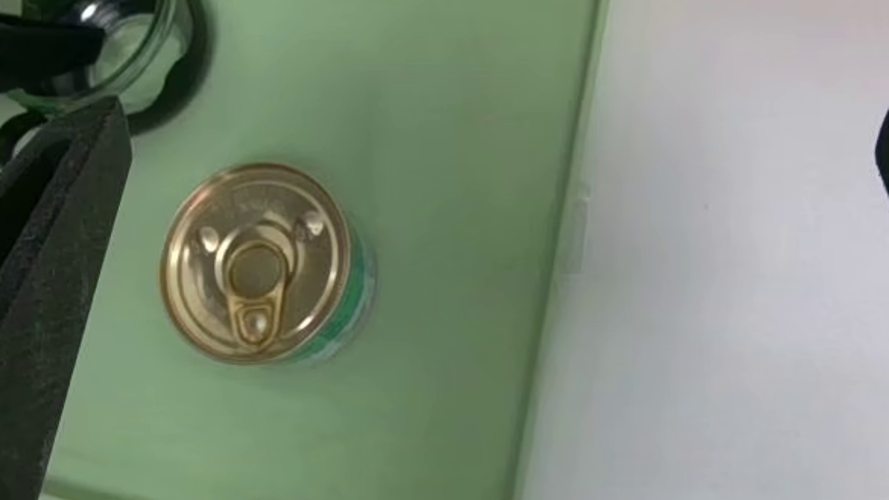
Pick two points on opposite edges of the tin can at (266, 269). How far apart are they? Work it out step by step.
True size ~ 6.5 cm
Edge pixels: (261, 163), (271, 362)
Size in the image = sqrt((271 - 261)**2 + (362 - 163)**2) = 199 px
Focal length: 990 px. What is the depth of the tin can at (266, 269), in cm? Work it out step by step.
Distance = focal length * true size / size in the image = 990 * 6.5 / 199 = 32.3 cm
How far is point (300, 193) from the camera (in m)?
0.321
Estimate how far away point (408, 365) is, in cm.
33.2
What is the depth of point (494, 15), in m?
0.364
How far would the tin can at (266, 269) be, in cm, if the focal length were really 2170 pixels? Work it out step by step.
Distance = focal length * true size / size in the image = 2170 * 6.5 / 199 = 70.9 cm
